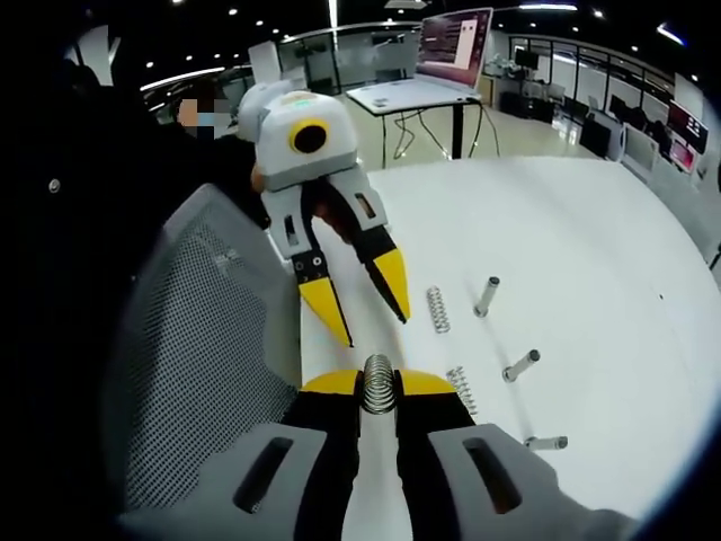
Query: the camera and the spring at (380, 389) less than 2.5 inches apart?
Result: No.
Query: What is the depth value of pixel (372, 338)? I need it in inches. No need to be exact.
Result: 10 inches.
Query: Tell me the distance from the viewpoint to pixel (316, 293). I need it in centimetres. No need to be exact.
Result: 15 centimetres.
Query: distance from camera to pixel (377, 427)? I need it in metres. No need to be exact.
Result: 0.18 metres.
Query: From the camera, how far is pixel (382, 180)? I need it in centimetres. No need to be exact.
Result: 46 centimetres.
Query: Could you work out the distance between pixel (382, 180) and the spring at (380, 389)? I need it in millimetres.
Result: 430 millimetres.
